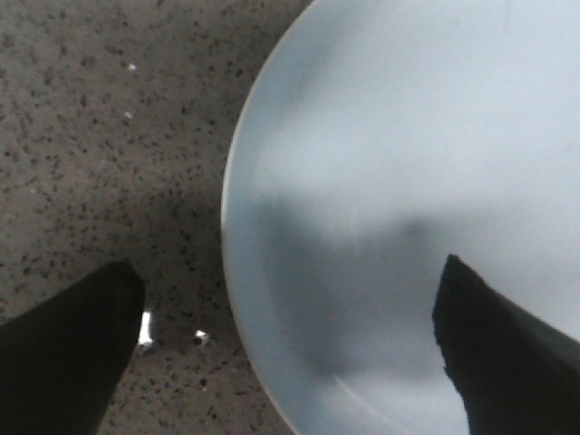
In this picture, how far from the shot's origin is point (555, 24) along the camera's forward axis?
0.492 feet

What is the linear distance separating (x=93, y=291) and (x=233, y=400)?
0.258ft

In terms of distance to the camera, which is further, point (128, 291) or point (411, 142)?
point (411, 142)

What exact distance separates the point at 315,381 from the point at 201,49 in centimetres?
11.3

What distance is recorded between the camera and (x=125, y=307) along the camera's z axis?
0.10 meters

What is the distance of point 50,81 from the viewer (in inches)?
5.83

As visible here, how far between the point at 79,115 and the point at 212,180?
0.05m

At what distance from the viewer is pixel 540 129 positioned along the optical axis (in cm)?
14.9

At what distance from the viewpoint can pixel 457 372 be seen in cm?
9.7

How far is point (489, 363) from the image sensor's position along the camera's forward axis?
8.5 centimetres

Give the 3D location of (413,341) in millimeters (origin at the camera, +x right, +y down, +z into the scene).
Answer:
(40, 47, 146)

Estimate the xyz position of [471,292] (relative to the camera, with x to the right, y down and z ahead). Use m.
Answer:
(0.037, 0.020, 0.092)

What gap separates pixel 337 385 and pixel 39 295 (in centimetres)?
10.0

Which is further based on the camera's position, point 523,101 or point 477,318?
point 523,101

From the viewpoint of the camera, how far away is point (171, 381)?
146 millimetres

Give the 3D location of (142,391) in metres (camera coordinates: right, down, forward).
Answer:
(-0.048, 0.063, 0.145)

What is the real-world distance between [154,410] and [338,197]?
0.300 feet

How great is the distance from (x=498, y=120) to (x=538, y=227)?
0.124 feet

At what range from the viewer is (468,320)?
9.2 centimetres

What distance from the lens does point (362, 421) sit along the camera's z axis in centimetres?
13.9

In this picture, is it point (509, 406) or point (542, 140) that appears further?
point (542, 140)
